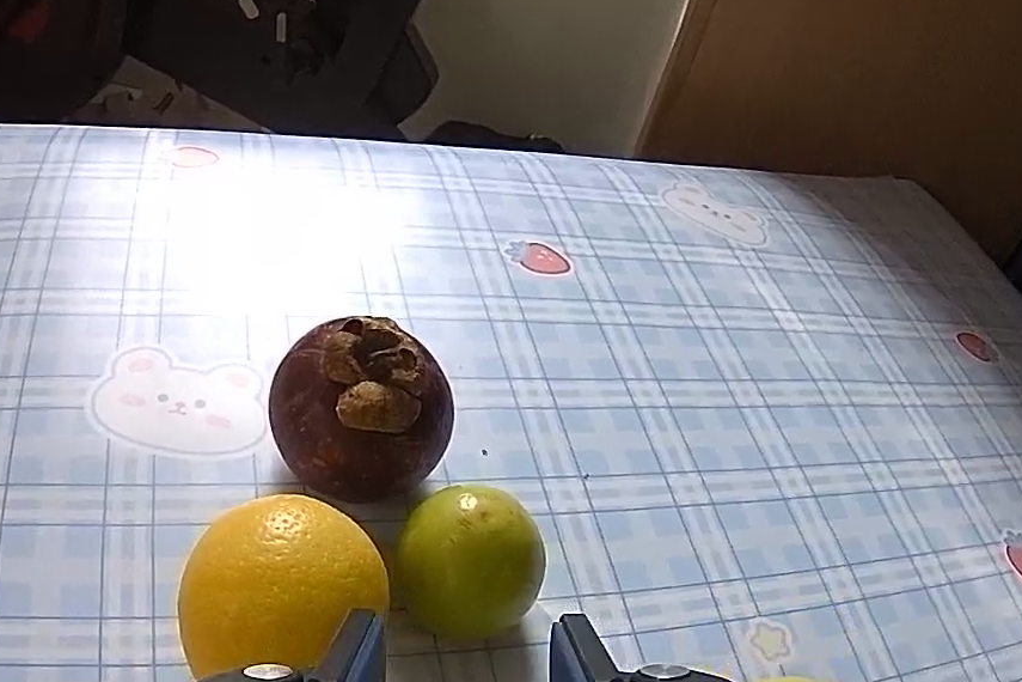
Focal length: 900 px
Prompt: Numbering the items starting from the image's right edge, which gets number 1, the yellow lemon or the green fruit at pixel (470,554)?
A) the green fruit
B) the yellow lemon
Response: A) the green fruit

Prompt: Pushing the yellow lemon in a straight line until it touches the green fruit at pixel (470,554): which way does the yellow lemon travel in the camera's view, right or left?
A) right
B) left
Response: A) right

